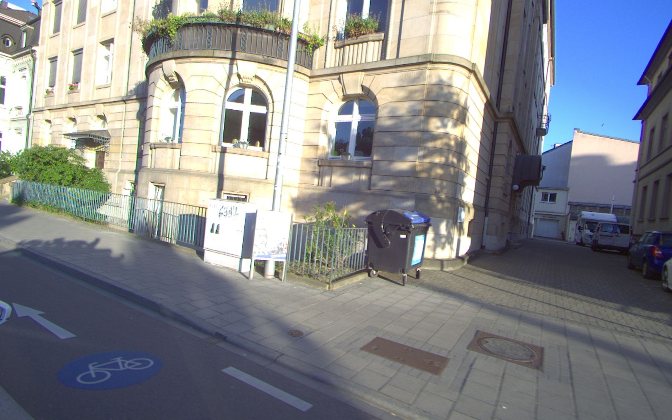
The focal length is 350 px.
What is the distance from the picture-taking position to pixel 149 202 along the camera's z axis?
1154cm

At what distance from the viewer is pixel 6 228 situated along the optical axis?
9463mm

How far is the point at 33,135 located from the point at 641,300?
32644 mm

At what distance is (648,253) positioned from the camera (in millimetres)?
10751

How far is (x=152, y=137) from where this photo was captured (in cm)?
1187

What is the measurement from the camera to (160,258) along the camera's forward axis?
24.4ft

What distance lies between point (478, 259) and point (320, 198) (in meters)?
5.53

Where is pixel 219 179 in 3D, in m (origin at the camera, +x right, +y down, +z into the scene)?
(-3.53, -0.89, 10.56)

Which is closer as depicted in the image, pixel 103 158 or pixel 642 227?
pixel 103 158

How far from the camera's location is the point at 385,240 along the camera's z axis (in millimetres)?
6918

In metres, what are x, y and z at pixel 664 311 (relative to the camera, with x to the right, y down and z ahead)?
(6.68, 1.98, 6.98)

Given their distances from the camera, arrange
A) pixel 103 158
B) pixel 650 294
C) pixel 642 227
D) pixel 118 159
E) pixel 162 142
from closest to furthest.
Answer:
pixel 650 294, pixel 162 142, pixel 118 159, pixel 103 158, pixel 642 227

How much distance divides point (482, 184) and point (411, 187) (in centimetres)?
467

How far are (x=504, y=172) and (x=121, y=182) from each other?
57.6ft

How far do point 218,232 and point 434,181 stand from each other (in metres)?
5.54

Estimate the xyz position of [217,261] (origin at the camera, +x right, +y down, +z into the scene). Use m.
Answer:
(-2.48, 1.05, 7.26)

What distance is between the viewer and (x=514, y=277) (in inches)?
360

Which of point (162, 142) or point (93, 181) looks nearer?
point (162, 142)

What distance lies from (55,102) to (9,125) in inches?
314

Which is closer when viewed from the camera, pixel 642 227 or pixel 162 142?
pixel 162 142

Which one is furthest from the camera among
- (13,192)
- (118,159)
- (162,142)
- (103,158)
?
(103,158)

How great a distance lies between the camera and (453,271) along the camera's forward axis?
8992 mm

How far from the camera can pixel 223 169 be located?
10637mm
